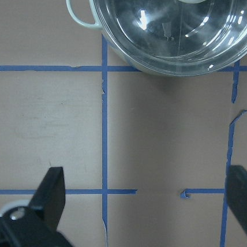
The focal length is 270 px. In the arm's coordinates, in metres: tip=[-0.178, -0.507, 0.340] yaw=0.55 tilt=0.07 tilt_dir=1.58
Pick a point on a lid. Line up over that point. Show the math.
Lid: pixel (184, 27)
Going straight down, the gripper lands at: (129, 101)
Gap right in the picture ≈ 0.089 m
Gap up in the picture ≈ 0.124 m
Picture right, in the arm's axes = (cos(yaw), sin(yaw)) = (cos(0.55), sin(0.55)) = (0.853, 0.523)
Picture up, in the arm's axes = (-sin(yaw), cos(yaw)) = (-0.523, 0.853)
Move = gap right × picture right + gap up × picture up = 0.089 × (0.853, 0.523) + 0.124 × (-0.523, 0.853) = (0.011, 0.152) m
New position = tip + move = (-0.178, -0.507) + (0.011, 0.152) = (-0.167, -0.355) m
Length of the move = √(0.011² + 0.152²) = 0.152 m
Lined up before moving (within 0.02 m)? 0.152 ≥ 0.02, so no
